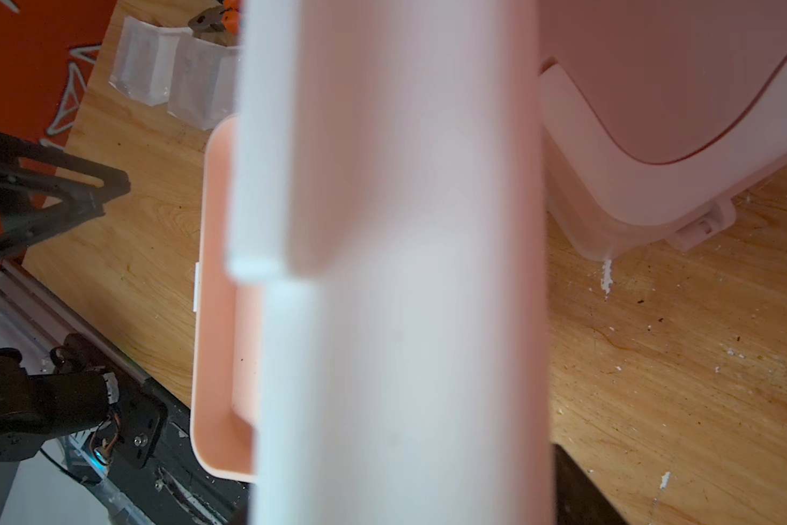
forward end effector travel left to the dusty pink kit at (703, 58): 0.09 metres
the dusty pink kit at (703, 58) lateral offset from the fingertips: Right: 0.10 metres
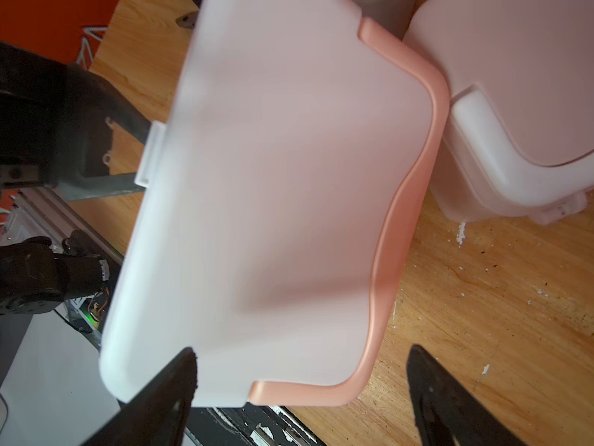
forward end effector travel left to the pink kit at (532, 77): 0.11 metres
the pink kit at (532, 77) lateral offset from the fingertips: Right: 0.13 metres
